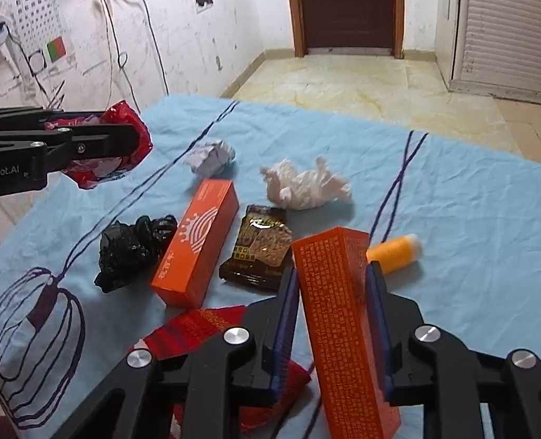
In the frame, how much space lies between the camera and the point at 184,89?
1.60 meters

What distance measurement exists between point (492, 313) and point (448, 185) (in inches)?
4.32

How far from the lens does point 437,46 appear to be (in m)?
1.95

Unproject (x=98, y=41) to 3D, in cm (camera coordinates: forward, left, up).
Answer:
(97.8, 70.5, 65.3)

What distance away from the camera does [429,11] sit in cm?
184.5

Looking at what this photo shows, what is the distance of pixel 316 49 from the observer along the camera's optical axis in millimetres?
2425

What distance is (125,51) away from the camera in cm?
112.7

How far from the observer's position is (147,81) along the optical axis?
4.301 ft

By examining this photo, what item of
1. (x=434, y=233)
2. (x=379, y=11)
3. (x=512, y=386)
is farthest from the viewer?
(x=379, y=11)

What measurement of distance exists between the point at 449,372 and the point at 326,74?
237.2 cm

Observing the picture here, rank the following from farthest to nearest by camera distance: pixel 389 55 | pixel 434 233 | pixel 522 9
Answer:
pixel 389 55 > pixel 522 9 > pixel 434 233

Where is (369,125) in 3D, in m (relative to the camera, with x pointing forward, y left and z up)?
(0.282, -0.091, 0.089)

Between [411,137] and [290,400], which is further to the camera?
[411,137]

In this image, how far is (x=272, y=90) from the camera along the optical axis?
208.3 centimetres

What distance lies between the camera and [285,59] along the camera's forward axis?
248.0cm

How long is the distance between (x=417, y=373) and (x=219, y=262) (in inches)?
6.22

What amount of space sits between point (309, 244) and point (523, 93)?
231.8cm

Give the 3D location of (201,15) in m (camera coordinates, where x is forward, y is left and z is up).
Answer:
(1.582, 0.461, 1.168)

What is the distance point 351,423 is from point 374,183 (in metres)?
0.18

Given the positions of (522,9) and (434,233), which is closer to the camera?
(434,233)

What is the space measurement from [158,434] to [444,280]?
16.8cm

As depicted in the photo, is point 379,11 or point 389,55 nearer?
point 379,11

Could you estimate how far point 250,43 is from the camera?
227.5 centimetres
